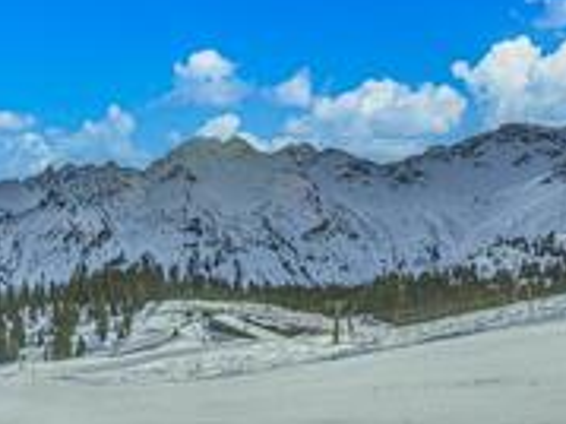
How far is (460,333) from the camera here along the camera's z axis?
8056cm

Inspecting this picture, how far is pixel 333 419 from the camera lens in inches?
1878

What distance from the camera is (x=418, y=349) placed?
235ft

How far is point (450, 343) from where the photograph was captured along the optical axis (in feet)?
234

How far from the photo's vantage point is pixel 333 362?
7869 cm

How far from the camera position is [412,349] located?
73.1m

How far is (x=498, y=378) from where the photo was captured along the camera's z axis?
49.1 metres
